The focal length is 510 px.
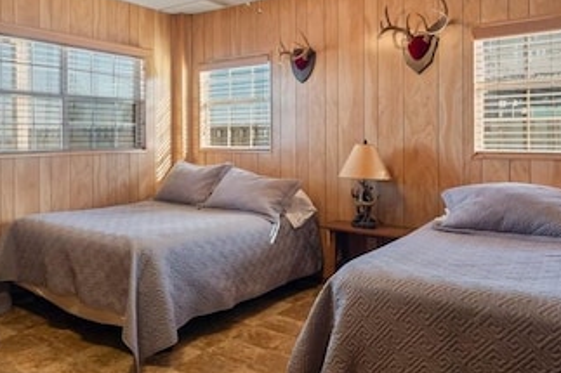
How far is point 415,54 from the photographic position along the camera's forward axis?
3.85m

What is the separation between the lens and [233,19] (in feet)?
15.4

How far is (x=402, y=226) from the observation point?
13.3ft

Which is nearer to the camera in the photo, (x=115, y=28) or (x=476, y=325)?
(x=476, y=325)

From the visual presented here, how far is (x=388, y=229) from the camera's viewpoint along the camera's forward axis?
3927 millimetres

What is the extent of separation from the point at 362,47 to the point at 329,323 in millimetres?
2514

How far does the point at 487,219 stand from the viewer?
316 cm

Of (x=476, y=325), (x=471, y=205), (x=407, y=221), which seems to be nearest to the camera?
(x=476, y=325)

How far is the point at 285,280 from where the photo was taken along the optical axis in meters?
3.89

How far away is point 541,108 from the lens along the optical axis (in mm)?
3624

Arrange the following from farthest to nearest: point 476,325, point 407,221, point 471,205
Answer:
point 407,221 > point 471,205 > point 476,325

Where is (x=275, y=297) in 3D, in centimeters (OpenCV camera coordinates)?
(-7, 81, 397)

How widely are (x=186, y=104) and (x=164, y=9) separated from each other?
3.13 feet

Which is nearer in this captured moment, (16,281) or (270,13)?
(16,281)

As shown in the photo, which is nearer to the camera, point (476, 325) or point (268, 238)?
point (476, 325)

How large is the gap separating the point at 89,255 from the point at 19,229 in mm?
808

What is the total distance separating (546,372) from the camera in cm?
183

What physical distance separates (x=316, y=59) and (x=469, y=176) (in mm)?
1455

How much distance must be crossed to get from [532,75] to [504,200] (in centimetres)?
97

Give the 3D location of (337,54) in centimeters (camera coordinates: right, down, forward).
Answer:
(44, -107, 421)

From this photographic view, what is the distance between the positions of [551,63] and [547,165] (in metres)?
0.65

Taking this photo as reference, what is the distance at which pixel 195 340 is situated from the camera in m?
3.09

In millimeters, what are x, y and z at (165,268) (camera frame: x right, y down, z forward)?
(-639, 444, 2806)
